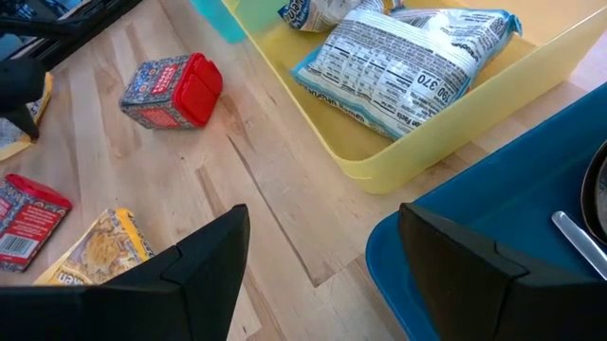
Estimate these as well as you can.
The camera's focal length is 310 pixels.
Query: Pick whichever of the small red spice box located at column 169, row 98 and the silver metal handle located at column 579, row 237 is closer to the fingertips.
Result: The silver metal handle.
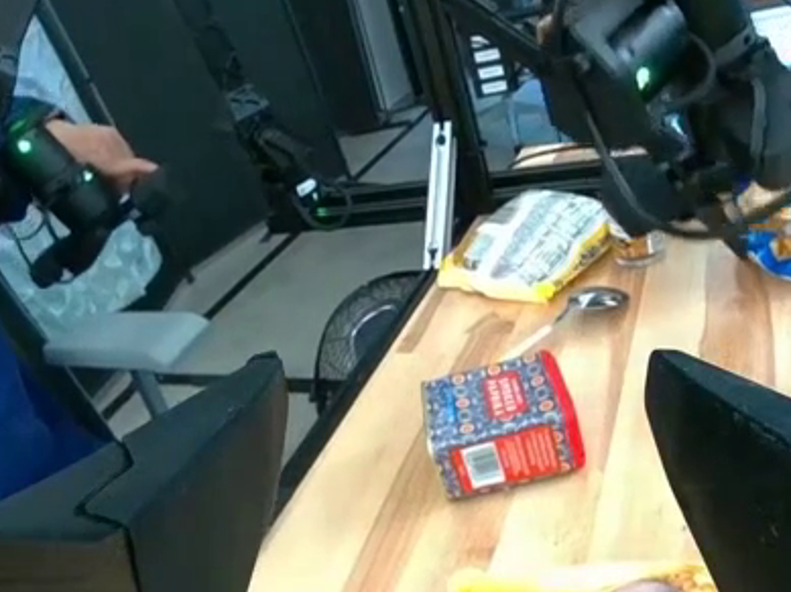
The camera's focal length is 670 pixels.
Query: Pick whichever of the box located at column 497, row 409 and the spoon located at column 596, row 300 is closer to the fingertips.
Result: The box.
